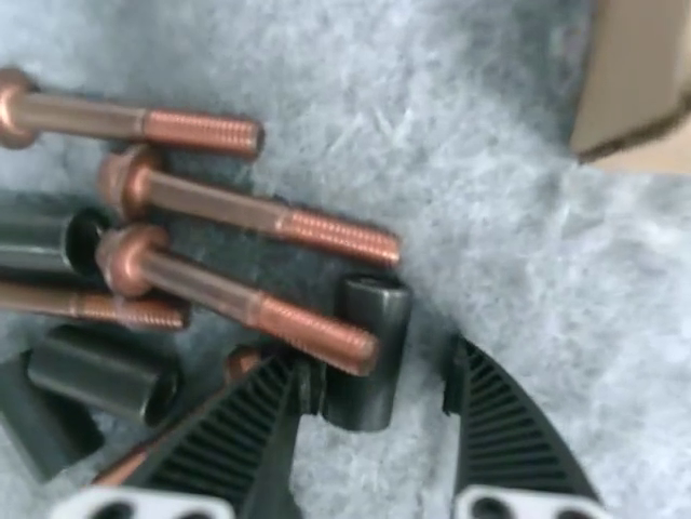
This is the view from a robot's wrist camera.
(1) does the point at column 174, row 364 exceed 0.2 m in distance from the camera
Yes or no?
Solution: No
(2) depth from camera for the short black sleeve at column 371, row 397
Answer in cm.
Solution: Around 12.5 cm
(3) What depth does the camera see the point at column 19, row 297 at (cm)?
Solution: Around 13.8 cm
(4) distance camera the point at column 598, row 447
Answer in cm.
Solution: Around 12.9 cm
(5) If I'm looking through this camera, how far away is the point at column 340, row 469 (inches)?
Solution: Around 5.5 in
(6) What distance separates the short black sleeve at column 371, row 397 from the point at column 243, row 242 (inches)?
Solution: Around 2.2 in
